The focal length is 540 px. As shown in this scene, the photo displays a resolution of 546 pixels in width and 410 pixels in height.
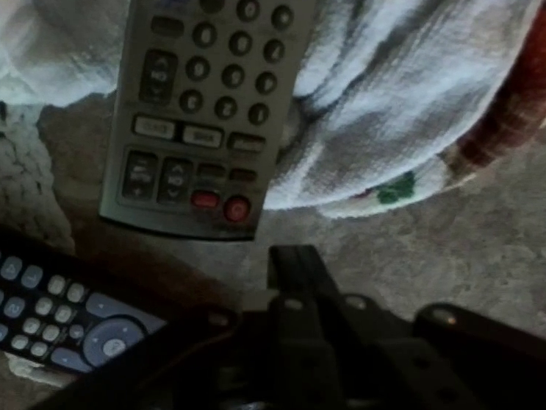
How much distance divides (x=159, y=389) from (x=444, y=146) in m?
0.128

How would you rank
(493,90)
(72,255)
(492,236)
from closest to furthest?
1. (493,90)
2. (72,255)
3. (492,236)

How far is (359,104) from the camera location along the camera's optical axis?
0.183 meters

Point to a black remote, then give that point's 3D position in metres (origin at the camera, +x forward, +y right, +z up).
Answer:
[5, 289], at (0.192, -0.101, -0.032)

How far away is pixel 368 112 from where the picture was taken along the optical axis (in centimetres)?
18.5

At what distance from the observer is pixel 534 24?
17.5cm

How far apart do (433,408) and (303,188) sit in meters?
0.114

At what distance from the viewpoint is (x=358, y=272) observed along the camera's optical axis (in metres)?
0.276

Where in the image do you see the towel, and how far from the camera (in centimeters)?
(409,68), 17.0 centimeters

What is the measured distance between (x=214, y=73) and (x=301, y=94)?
0.042 metres

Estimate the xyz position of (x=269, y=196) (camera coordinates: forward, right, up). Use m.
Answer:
(0.191, -0.002, 0.003)

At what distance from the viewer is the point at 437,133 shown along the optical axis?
18.3cm

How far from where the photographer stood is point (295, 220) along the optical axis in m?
0.251

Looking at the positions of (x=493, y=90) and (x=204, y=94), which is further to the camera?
(x=493, y=90)

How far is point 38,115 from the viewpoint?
193 millimetres

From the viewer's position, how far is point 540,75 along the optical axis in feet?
0.586

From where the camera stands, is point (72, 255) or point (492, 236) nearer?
point (72, 255)

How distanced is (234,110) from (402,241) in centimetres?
15.1

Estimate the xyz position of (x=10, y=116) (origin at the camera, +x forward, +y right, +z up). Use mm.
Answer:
(188, -96, 33)

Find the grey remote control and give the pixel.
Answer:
(206, 90)
